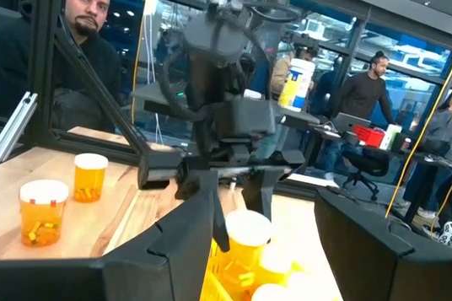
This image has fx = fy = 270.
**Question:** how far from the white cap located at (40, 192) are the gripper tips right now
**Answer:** My estimate: 30.6 centimetres.

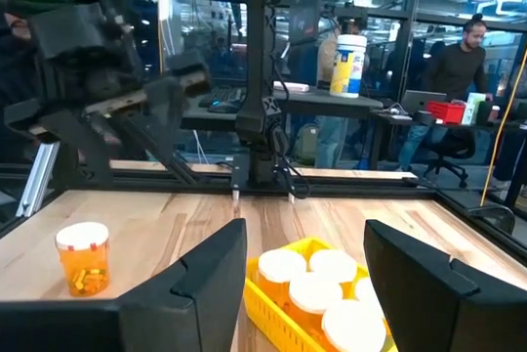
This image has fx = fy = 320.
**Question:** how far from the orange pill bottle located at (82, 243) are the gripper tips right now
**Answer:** My estimate: 29.3 centimetres.

